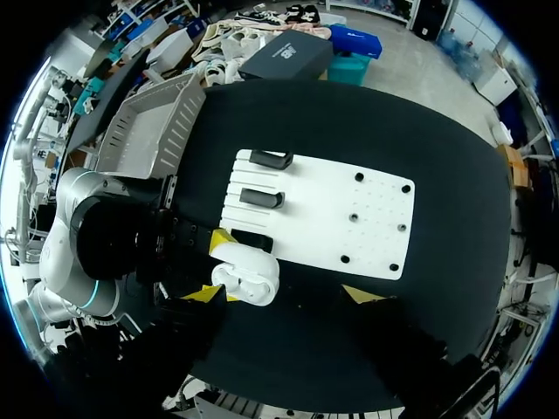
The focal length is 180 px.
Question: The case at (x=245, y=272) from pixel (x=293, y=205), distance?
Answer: approx. 16.2 centimetres

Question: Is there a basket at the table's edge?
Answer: Yes, there is a grey basket at the upper left.

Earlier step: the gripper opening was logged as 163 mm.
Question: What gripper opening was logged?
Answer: 163 mm

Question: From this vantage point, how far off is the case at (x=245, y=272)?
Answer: approx. 12.3 centimetres

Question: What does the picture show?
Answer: A fisheye view of a dark table in a cluttered room, with a white board that has black parts and holes, a white object by yellow-tipped grippers, a grey basket and a robot arm.

